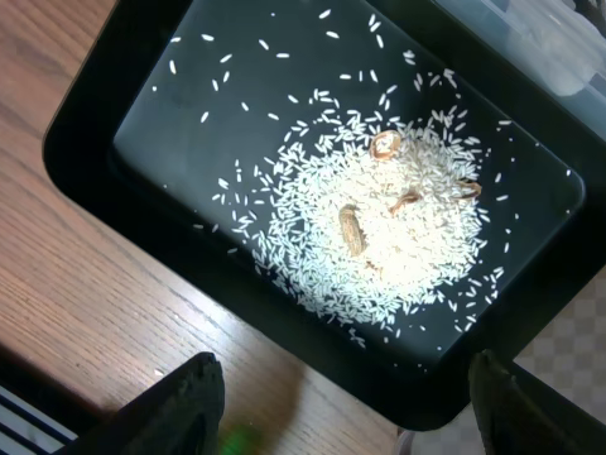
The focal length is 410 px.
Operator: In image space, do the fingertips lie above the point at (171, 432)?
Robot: Yes.
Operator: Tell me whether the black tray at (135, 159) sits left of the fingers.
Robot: Yes.
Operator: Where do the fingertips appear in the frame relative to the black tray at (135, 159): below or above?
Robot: Below.
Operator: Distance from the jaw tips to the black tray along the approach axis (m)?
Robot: ~0.171m.
